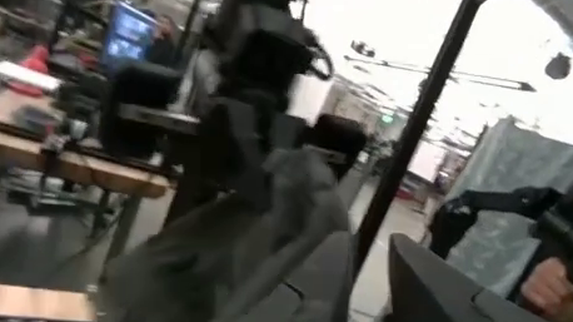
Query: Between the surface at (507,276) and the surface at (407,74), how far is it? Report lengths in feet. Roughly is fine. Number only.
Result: 10
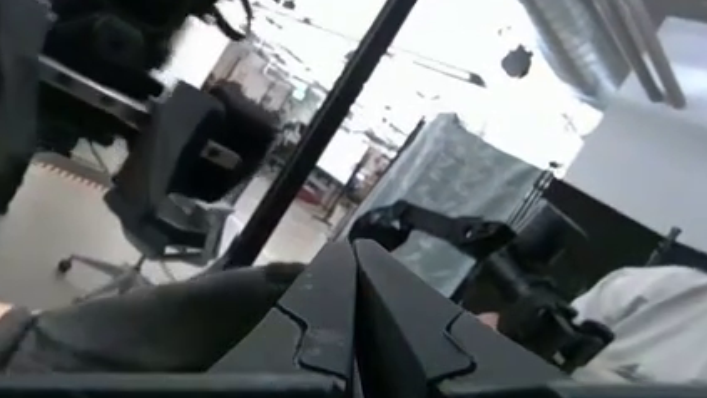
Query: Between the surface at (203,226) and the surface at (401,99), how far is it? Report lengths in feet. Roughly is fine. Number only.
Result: 8
